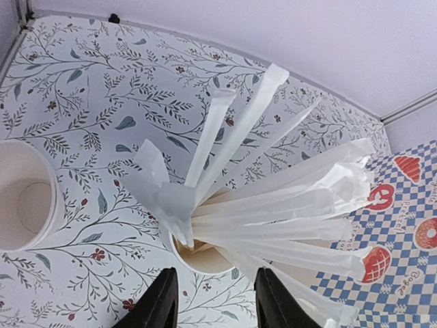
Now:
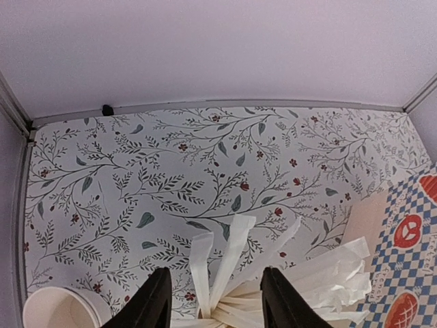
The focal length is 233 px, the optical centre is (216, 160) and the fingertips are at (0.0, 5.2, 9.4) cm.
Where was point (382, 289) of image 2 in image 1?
[352, 243]
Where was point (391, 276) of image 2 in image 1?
[362, 232]
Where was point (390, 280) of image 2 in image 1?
[361, 236]
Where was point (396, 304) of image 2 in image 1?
[368, 256]
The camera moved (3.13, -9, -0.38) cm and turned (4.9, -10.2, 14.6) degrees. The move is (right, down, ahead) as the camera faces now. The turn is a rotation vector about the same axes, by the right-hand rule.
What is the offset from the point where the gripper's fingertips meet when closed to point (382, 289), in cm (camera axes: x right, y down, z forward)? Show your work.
Match in image 1: (352, 243)
Lens distortion: too large to triangulate
Depth ≈ 21.3 cm
Right of the camera ≈ 21.1 cm
Down from the camera ≈ 16.4 cm
Offset = (right, down, depth) - fingertips = (21.1, 16.4, 21.3) - (0.0, 5.2, 9.4) = (21.1, 11.2, 11.9) cm
Between the fingers? no
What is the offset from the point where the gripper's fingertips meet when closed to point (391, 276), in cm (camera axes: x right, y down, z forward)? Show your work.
Match in image 1: (362, 232)
Lens distortion: too large to triangulate
Depth ≈ 21.3 cm
Right of the camera ≈ 22.3 cm
Down from the camera ≈ 14.7 cm
Offset = (right, down, depth) - fingertips = (22.3, 14.7, 21.3) - (0.0, 5.2, 9.4) = (22.3, 9.5, 11.9) cm
Between the fingers? no
